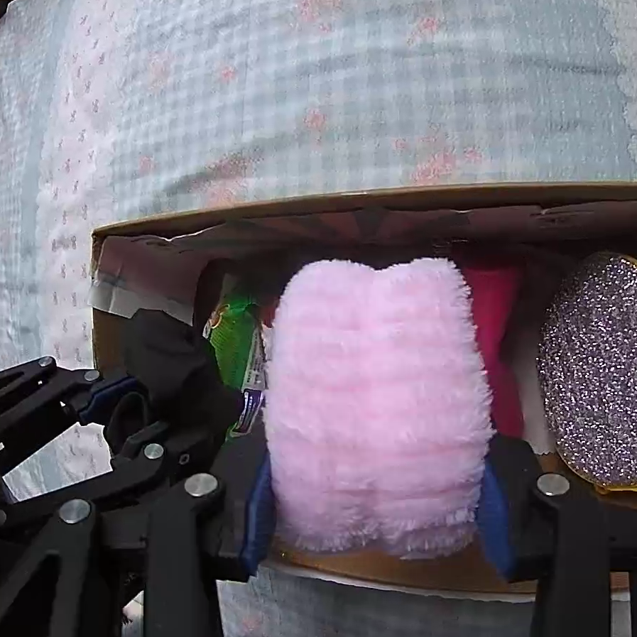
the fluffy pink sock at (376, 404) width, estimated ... 53mm
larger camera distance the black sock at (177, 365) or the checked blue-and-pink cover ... the checked blue-and-pink cover
